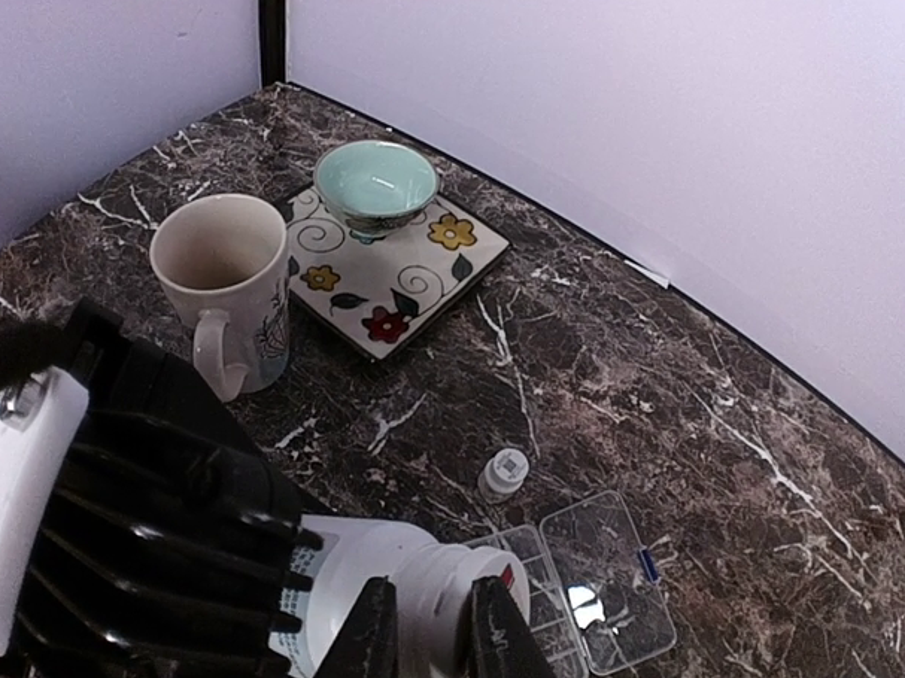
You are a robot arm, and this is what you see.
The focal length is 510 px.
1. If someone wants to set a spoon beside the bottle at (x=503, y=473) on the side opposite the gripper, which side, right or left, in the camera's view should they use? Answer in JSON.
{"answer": "right"}
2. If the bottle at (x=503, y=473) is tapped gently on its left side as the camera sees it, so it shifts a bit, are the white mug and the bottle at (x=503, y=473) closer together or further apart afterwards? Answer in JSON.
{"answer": "further apart"}
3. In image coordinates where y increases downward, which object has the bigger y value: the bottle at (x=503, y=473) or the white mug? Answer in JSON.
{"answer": "the bottle"}
